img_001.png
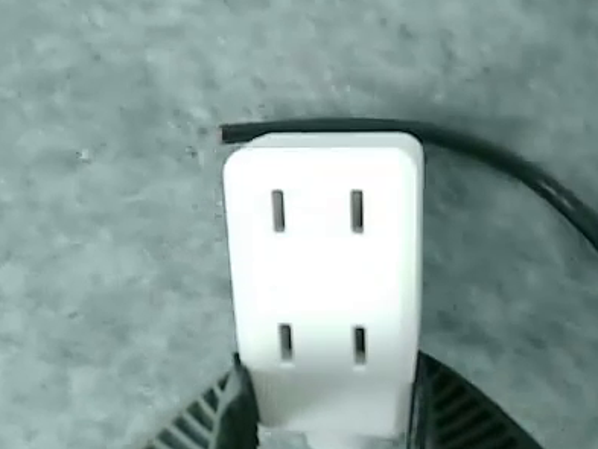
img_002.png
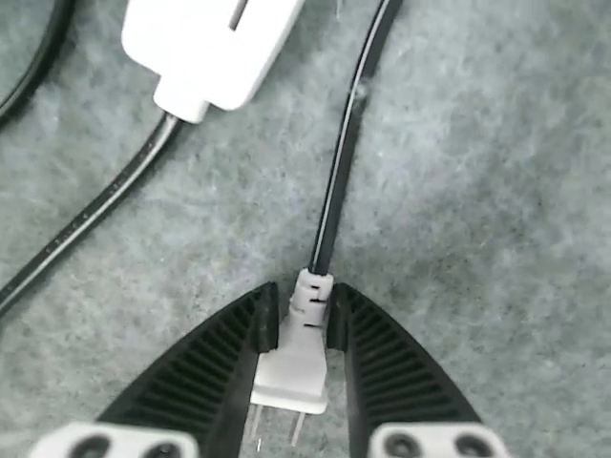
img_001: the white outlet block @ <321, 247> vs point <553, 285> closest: the white outlet block @ <321, 247>
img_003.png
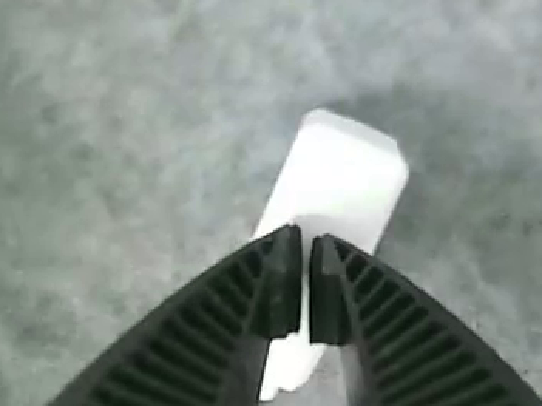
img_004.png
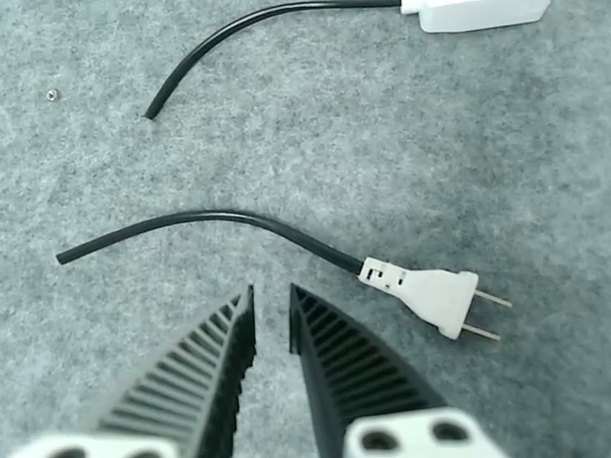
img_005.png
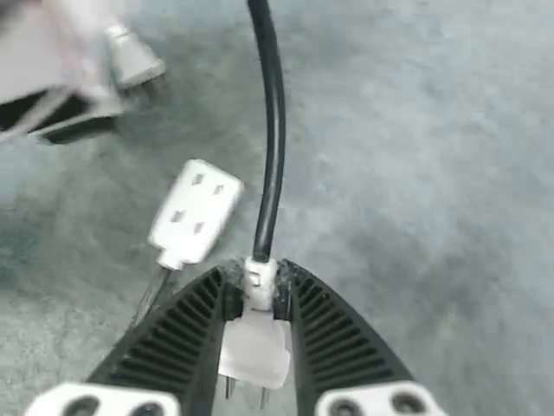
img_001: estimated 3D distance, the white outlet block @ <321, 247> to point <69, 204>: 6.5 centimetres
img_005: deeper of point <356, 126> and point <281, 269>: point <356, 126>
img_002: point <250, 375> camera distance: 10.6 centimetres
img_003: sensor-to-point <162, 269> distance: 16.6 centimetres
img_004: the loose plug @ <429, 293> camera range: 13.9 centimetres
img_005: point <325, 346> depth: 9.3 centimetres
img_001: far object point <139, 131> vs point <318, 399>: point <139, 131>
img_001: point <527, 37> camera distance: 14.0 centimetres
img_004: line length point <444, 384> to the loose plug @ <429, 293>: 3.3 centimetres
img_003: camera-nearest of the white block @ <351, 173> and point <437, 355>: point <437, 355>
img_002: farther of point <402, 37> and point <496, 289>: point <496, 289>
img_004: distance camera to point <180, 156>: 16.8 centimetres
